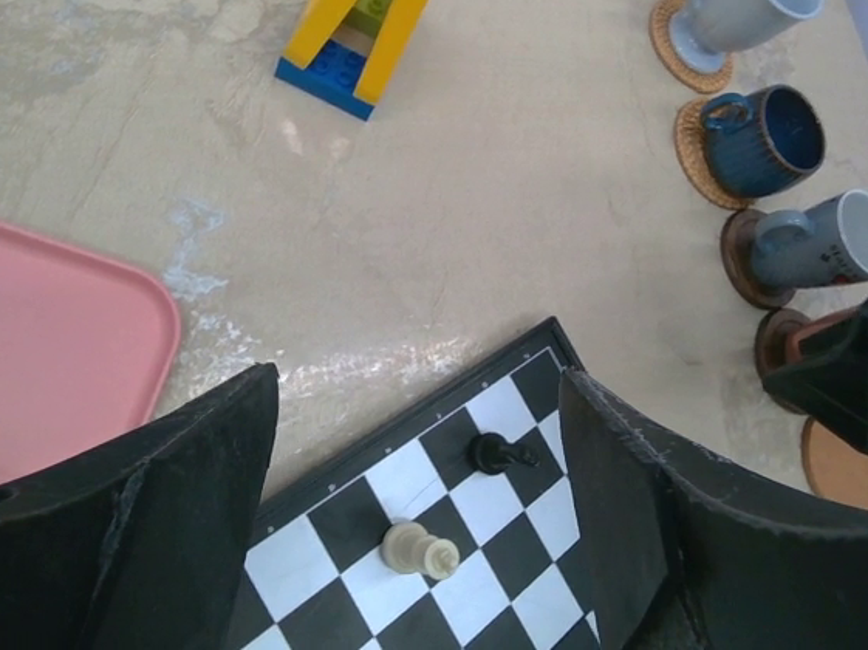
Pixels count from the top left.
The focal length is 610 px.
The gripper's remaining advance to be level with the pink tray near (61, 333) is 97 mm.
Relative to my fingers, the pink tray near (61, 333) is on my left.
